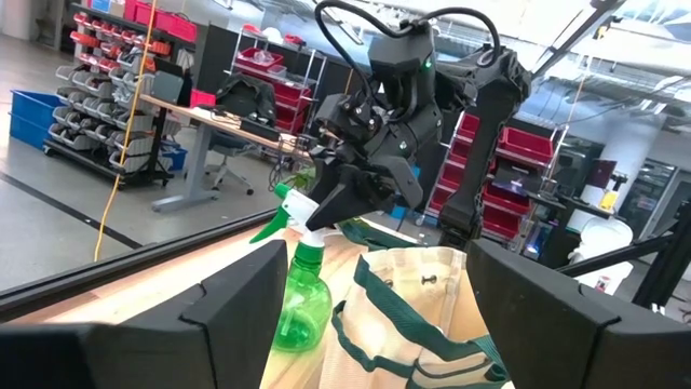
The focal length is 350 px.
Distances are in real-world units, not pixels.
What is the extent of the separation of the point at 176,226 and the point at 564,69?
4430 millimetres

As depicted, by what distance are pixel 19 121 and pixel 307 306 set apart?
156.50 inches

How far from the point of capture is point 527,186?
3.634m

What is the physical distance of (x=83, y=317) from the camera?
332mm

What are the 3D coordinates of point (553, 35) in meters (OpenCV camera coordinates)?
(2.207, -1.752, 3.728)

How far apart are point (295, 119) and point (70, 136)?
219.3 cm

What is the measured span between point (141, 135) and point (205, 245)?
8.864 feet

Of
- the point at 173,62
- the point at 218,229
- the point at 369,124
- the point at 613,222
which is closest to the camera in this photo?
the point at 369,124

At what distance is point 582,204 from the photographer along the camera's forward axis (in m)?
3.316

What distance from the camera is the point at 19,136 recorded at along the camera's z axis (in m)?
3.064

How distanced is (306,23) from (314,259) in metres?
4.883

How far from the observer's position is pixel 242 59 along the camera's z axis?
407.5 centimetres

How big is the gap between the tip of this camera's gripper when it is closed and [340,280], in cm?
48.7

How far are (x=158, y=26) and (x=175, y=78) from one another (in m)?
0.449

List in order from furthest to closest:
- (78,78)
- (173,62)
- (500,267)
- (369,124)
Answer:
(78,78), (173,62), (369,124), (500,267)

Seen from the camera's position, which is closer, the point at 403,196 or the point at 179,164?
the point at 403,196

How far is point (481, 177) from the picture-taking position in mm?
677

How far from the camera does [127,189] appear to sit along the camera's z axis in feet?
9.301

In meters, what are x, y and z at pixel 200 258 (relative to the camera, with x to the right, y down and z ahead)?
(-0.215, 0.088, 0.505)

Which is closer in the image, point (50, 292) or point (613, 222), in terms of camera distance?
point (50, 292)

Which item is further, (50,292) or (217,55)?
(217,55)

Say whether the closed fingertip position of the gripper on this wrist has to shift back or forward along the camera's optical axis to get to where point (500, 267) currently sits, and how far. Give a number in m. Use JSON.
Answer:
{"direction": "back", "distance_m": 0.023}

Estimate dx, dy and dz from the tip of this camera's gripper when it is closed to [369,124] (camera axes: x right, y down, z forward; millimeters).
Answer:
(12, -94, 249)

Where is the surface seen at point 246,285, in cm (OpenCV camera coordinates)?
(-2.2, 1.9, 7.5)

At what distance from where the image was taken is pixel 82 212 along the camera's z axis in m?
2.273

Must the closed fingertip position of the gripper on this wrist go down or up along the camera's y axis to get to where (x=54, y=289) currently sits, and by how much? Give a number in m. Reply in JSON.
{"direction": "down", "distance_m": 0.070}

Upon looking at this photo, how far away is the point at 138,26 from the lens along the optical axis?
2567mm
